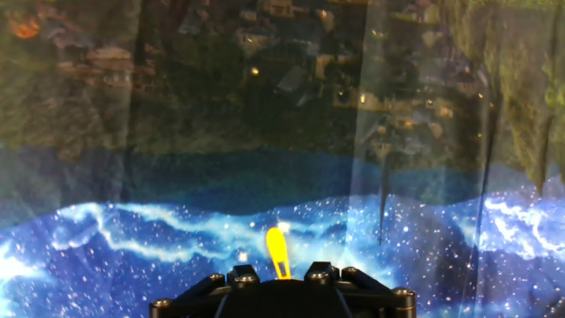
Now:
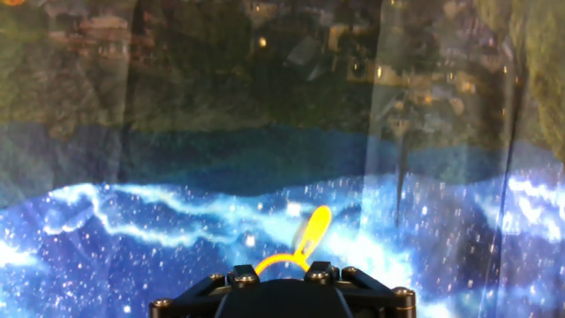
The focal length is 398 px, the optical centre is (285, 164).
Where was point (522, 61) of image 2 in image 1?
[496, 87]
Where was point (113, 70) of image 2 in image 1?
[117, 97]
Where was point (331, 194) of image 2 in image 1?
[318, 213]
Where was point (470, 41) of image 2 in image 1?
[448, 69]
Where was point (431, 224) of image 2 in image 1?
[411, 242]
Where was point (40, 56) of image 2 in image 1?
[49, 85]
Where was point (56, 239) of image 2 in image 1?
[63, 254]
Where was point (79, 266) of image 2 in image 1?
[84, 279]
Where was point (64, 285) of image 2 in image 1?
[69, 297]
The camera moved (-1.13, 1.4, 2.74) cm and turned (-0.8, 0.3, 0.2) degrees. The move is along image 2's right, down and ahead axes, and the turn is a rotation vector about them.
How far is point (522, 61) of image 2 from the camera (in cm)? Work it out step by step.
In image 1: (496, 87)
Lens distortion: small
With the camera's turn undone = (496, 87) rotated by (0.8, -0.3, -0.2) degrees = (494, 81)
Shift in x = 494 - 522 = -28 px
Pixels from centre = 494 - 285 = 209 px
Depth = (focal length * move right - pixels from centre * move ahead) / shift = (398 * (-1.13) - 209 * 2.74) / (-28) = (-449.74 - 572.66) / (-28) = -1022.4 / (-28) = 36.5 cm
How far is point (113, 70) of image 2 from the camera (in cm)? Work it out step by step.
In image 1: (117, 97)
Lens distortion: small
With the camera's turn undone = (117, 97) rotated by (0.8, -0.3, -0.2) degrees = (114, 92)
Shift in y = 92 - 70 = 22 px
Pixels from centre = 92 - 164 = -72 px
Depth = (focal length * move down - pixels from centre * move ahead) / shift = (398 * 1.4 - (-72) * 2.74) / 22 = (557.2 - (-197.28)) / 22 = 754.48 / 22 = 34.3 cm
